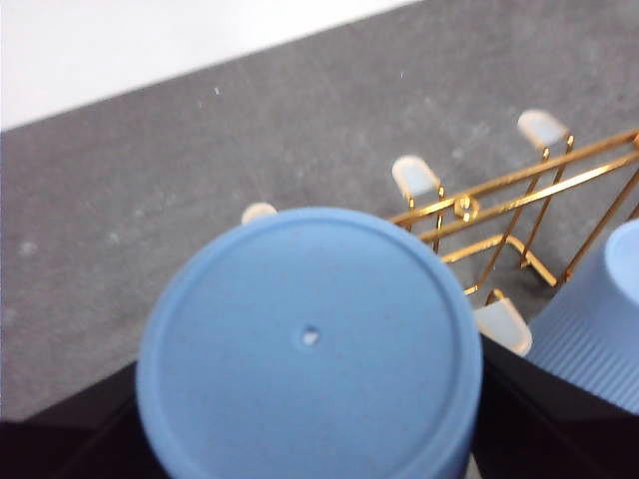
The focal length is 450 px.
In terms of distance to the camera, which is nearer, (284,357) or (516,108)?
(284,357)

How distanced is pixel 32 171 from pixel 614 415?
22.43 inches

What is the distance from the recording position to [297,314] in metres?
0.084

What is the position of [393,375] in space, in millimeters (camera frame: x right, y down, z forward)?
(11, 23, 77)

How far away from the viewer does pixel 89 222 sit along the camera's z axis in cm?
44.4

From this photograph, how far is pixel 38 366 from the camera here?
1.177 feet

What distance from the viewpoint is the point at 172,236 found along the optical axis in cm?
42.5

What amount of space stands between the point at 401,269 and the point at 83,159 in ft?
1.665

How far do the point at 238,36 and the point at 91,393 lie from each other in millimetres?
540

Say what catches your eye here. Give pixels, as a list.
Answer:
- rack (518, 191)

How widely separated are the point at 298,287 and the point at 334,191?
0.359 meters

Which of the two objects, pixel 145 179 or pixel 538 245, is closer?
pixel 538 245

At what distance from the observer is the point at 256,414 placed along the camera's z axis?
74 mm

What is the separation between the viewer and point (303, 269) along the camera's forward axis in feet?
0.292

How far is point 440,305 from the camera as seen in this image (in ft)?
0.275

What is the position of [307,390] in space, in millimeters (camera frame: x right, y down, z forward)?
(-3, 25, 76)

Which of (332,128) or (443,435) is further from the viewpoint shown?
(332,128)

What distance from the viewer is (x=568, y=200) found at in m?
0.412
